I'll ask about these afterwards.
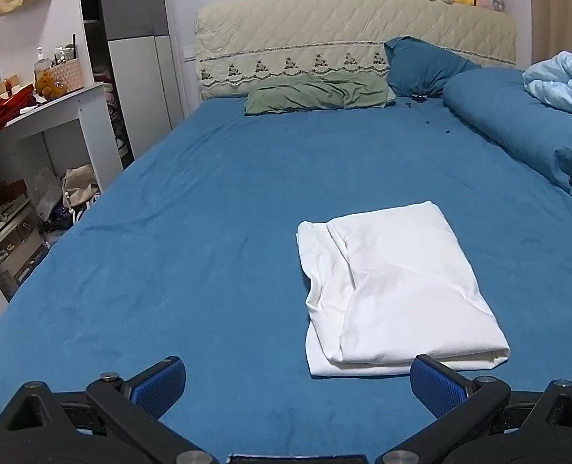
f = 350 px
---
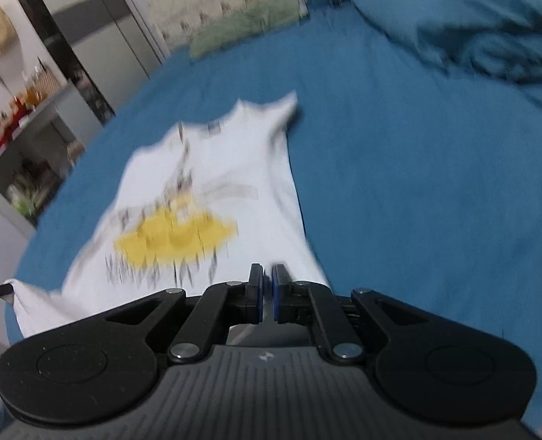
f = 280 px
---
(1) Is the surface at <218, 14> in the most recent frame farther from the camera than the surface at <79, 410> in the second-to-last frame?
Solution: yes
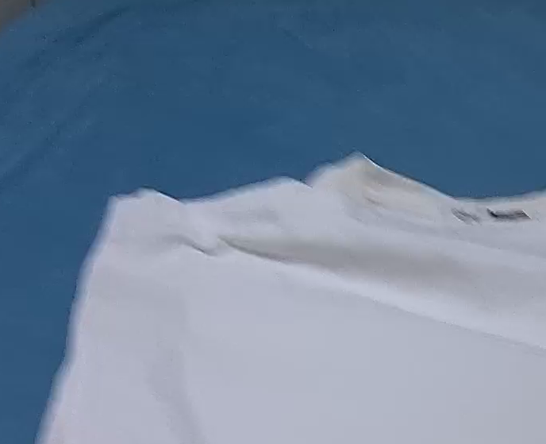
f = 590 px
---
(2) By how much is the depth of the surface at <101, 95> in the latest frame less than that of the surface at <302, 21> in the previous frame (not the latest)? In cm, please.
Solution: 41.1 centimetres
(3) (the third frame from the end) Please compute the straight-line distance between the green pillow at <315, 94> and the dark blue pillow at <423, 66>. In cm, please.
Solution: approx. 61.2 centimetres
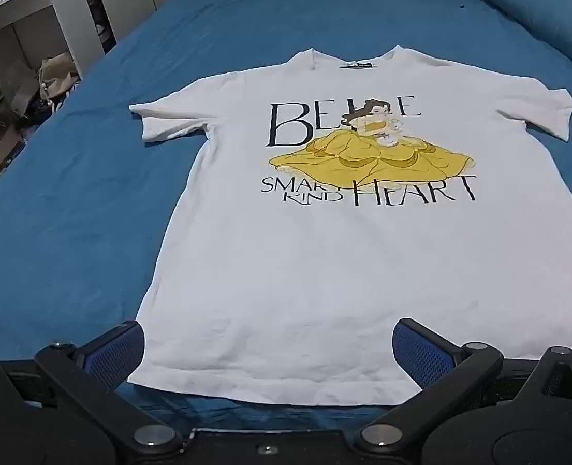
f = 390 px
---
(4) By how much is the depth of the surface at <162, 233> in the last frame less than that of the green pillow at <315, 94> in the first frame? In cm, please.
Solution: 103.8 centimetres
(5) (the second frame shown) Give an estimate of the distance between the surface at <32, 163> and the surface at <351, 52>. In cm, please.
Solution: approx. 174.5 centimetres
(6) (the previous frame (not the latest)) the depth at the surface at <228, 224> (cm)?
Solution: approx. 36.0 centimetres
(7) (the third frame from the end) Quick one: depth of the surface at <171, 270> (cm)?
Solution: approx. 38.6 centimetres
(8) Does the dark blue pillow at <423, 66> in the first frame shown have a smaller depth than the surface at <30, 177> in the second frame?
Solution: no
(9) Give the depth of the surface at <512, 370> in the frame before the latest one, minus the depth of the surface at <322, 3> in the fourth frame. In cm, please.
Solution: -78.6 centimetres
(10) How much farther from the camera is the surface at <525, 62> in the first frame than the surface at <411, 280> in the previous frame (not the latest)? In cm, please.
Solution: 113.4 centimetres
